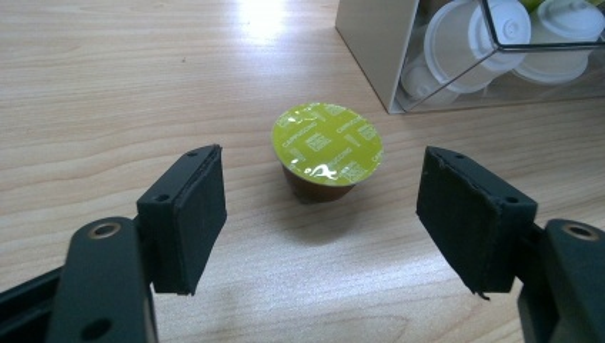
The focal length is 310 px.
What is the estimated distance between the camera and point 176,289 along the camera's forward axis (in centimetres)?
7.7

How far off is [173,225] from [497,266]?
79 millimetres

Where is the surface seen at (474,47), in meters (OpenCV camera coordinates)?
(0.089, -0.064, 0.159)

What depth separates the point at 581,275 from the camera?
0.055m

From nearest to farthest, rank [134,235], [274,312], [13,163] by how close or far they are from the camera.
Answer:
1. [134,235]
2. [274,312]
3. [13,163]

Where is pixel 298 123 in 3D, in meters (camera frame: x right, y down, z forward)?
(-0.002, -0.023, 0.151)

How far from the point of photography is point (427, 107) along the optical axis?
216mm

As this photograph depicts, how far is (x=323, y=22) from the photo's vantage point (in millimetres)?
293

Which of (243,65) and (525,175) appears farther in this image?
(243,65)

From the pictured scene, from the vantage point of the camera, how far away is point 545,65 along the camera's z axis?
187 mm

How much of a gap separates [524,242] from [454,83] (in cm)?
13.5

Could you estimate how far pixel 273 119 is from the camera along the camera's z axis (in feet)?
0.667

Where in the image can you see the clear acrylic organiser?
[457,79]

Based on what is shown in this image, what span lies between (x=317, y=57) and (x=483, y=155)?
0.471 feet

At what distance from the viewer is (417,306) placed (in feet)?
0.455

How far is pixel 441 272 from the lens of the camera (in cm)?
15.0

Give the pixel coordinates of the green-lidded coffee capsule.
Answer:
[327, 152]

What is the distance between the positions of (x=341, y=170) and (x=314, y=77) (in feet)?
0.402

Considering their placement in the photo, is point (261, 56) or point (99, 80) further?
point (261, 56)
